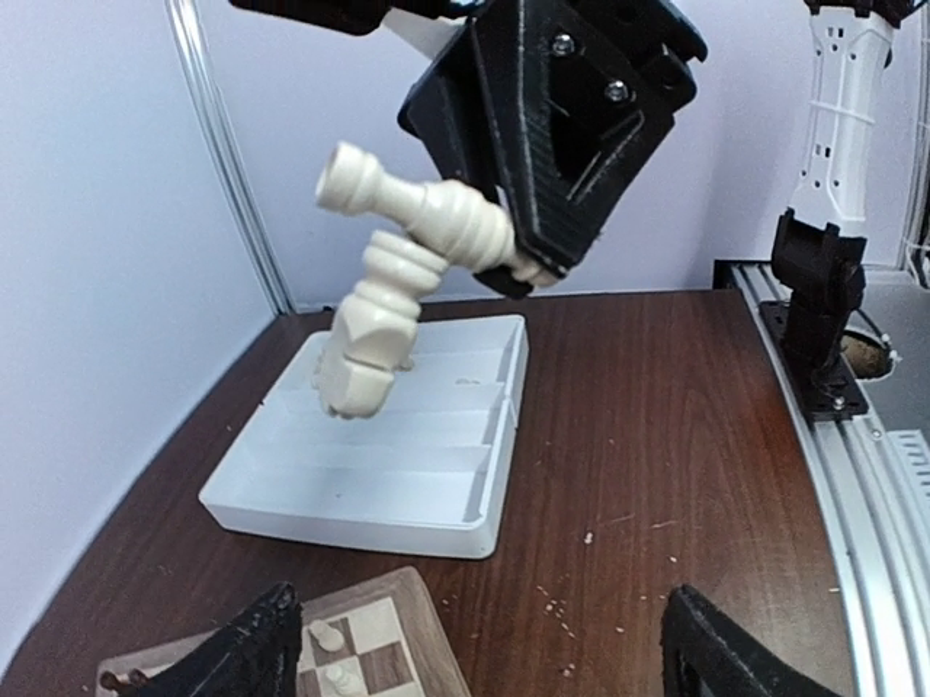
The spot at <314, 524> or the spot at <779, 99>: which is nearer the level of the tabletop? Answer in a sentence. The spot at <314, 524> is lower.
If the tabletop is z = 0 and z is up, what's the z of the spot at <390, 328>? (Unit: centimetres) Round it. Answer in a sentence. It's 26 cm up.
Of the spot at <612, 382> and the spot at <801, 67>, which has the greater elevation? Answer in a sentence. It's the spot at <801, 67>.
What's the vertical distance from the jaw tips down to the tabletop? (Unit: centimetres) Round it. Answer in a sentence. I'd estimate 21 cm.
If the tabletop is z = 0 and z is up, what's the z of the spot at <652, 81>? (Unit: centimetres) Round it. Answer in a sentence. It's 29 cm up.
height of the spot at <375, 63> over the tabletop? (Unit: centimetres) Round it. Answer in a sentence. Its height is 34 cm.
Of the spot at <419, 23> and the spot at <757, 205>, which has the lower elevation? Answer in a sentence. The spot at <757, 205> is lower.
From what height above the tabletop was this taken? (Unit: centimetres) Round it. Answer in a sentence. The camera is at 31 cm.
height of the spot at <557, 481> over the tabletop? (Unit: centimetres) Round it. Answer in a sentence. Its height is 0 cm.
